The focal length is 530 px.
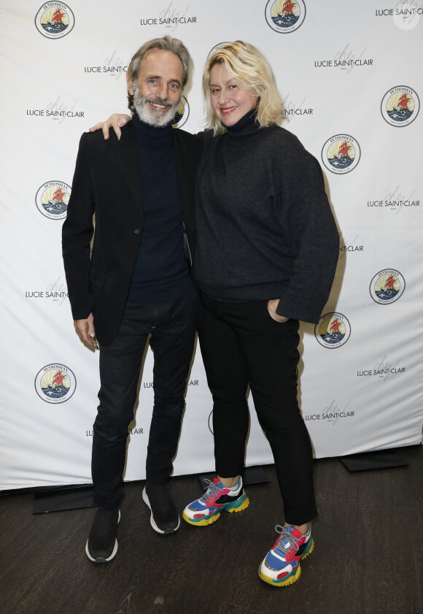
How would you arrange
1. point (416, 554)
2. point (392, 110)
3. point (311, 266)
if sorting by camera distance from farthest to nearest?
point (392, 110) → point (416, 554) → point (311, 266)

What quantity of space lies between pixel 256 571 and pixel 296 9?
219 centimetres

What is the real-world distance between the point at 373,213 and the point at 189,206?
1.03 metres

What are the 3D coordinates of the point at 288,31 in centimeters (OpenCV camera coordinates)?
(32, -115, 220)

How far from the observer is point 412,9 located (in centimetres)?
225

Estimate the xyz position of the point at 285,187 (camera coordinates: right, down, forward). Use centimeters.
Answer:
(23, -36, 160)

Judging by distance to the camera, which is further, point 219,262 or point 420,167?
point 420,167

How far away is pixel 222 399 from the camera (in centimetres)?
201

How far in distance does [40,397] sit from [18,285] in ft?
1.66

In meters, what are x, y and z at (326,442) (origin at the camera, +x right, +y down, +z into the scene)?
(0.56, 0.67, 2.59)

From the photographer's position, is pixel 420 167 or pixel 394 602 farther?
pixel 420 167

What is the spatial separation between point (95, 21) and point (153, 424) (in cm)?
160

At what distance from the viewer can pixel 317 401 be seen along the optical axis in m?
2.56

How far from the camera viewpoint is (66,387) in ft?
7.65

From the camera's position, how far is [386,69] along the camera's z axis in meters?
2.28

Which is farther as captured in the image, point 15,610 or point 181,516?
point 181,516

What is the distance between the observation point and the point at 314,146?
2309mm

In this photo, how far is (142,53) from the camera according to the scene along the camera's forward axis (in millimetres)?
1776

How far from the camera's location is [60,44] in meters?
2.06

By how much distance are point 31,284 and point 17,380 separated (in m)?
0.43

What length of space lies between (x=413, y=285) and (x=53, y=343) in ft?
5.57

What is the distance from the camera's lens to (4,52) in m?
2.04

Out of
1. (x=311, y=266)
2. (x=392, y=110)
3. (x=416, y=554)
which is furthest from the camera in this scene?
(x=392, y=110)
